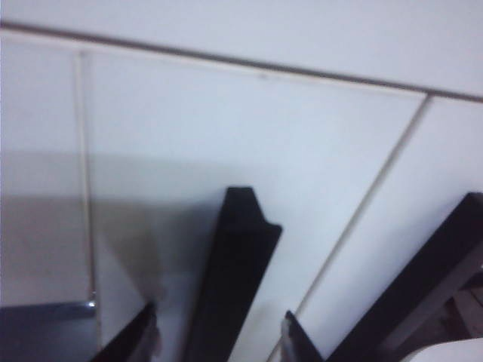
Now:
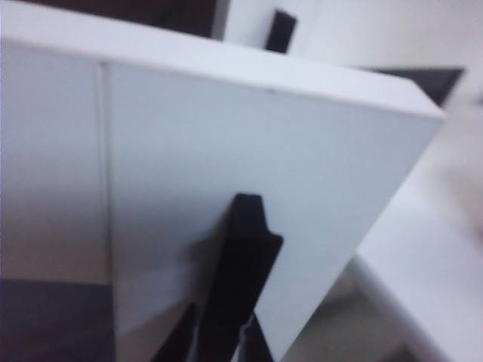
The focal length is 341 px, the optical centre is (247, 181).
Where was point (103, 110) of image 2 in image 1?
moved
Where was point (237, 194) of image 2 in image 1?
moved
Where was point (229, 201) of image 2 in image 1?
moved
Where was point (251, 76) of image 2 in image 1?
moved
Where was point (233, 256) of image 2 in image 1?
moved
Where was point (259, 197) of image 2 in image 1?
moved
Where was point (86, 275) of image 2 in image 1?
moved
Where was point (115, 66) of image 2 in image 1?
moved
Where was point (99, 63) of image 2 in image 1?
moved
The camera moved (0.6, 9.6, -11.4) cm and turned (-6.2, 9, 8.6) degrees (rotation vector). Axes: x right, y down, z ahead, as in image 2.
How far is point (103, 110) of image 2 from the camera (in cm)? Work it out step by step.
Match in image 1: it moved, so can't triangulate
Estimated depth ≈ 6.6 cm
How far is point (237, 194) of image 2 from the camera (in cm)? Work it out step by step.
Match in image 1: it moved, so can't triangulate
Estimated depth ≈ 8.4 cm
